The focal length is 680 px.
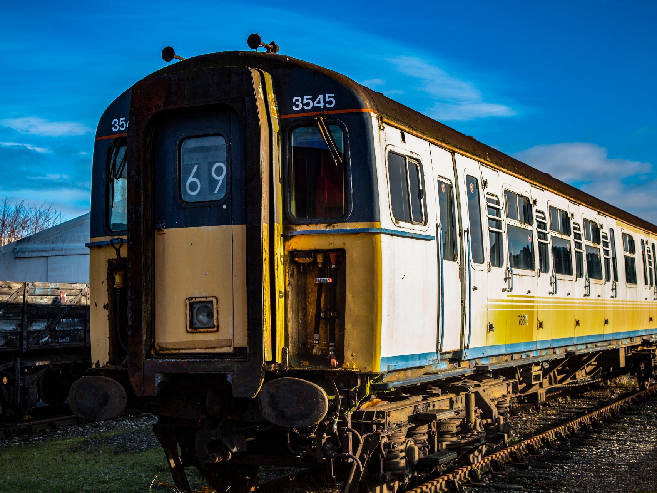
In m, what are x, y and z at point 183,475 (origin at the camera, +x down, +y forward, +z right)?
(2.09, 6.26, -1.32)

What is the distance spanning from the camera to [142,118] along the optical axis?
19.1 ft

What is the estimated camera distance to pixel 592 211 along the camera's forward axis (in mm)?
11994

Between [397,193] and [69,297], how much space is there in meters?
8.56

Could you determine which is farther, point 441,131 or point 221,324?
point 441,131

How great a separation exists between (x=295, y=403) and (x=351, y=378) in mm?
488

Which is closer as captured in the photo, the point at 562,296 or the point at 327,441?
the point at 327,441

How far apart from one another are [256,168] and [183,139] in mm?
855

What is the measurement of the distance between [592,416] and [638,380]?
4826 mm

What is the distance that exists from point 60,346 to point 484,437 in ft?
24.1

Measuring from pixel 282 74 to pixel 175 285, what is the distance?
199 centimetres

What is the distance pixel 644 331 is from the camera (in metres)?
14.6

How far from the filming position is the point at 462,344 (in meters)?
6.88

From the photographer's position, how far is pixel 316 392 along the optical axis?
5.05m

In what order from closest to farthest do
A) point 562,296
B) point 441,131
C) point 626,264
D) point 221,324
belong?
point 221,324
point 441,131
point 562,296
point 626,264

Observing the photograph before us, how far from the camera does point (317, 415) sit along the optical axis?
5.04m

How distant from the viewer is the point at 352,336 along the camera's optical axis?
533 cm

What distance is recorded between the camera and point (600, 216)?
1237cm

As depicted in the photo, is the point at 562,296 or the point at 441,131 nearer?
the point at 441,131

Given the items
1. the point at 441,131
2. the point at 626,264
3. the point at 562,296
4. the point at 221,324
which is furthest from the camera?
the point at 626,264

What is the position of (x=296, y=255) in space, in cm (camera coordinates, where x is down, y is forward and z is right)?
(7, 551, -26)

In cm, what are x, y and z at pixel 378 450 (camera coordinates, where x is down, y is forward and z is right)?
(179, 603, 44)

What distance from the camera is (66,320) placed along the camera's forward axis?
39.3ft
